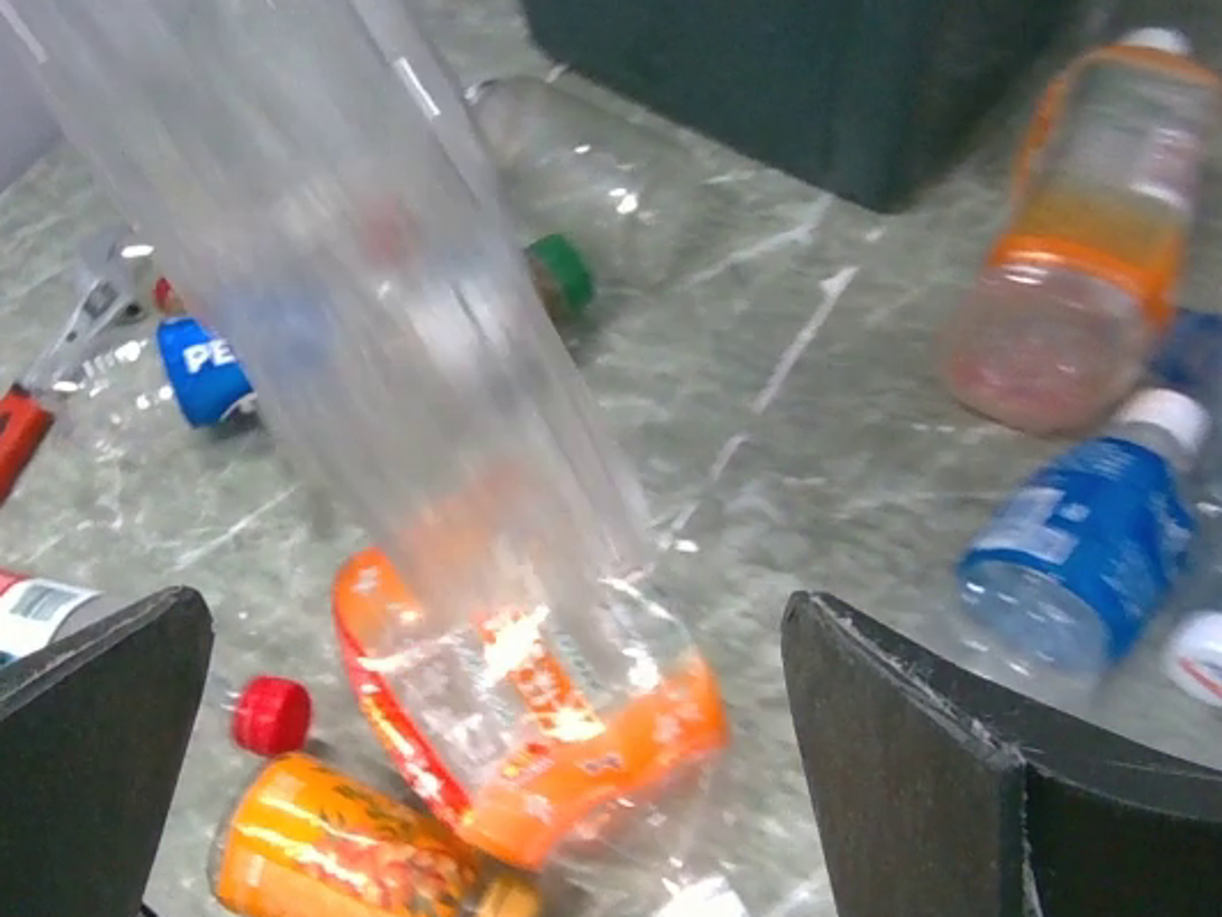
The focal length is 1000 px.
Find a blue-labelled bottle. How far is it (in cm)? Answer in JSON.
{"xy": [1071, 561], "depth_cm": 35.0}
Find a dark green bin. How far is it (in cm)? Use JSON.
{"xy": [828, 49], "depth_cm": 44.3}
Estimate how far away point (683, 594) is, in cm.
43.6
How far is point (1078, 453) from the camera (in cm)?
38.1
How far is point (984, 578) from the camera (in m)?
0.37
